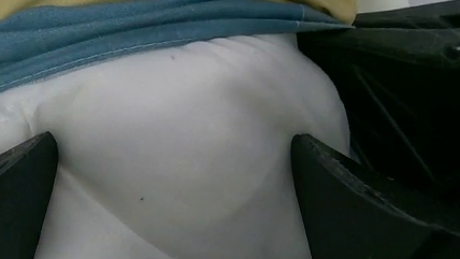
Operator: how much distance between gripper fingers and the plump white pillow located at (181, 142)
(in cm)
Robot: 1.4
